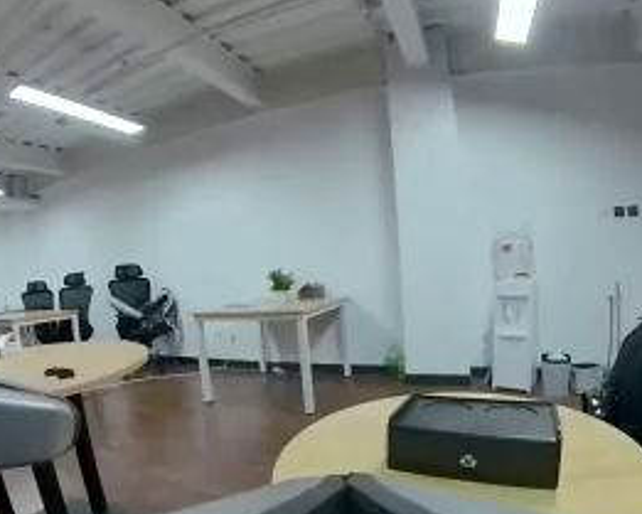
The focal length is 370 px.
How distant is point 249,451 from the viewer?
195.0 centimetres

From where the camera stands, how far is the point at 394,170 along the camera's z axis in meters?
2.988

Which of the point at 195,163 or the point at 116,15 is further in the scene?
the point at 195,163

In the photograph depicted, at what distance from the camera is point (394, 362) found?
120.95 inches

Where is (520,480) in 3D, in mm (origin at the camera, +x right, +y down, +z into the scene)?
(258, 287, 391)

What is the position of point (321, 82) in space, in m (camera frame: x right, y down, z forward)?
(-0.011, -1.641, 3.378)

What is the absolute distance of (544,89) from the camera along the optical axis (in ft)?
8.667

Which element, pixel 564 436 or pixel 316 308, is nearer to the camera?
pixel 564 436

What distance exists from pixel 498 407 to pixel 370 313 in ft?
9.088

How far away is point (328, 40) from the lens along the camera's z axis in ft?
9.947

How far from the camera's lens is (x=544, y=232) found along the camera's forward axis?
2649 millimetres

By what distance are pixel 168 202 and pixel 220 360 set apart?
1875mm

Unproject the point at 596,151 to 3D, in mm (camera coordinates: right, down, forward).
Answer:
(2141, -884, 2484)

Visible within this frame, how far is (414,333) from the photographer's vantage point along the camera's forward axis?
2893 mm

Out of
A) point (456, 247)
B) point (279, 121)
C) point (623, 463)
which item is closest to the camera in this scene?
point (623, 463)

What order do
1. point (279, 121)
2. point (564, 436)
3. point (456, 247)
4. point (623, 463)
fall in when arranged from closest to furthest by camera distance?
1. point (623, 463)
2. point (564, 436)
3. point (456, 247)
4. point (279, 121)

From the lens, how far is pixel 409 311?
2.913 meters

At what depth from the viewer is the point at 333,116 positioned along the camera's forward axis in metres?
3.387

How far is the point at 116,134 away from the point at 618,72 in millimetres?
5275

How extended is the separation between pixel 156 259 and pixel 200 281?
28.48 inches

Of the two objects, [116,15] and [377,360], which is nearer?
[116,15]

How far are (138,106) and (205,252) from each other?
1.896 m

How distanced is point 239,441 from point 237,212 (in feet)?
7.691
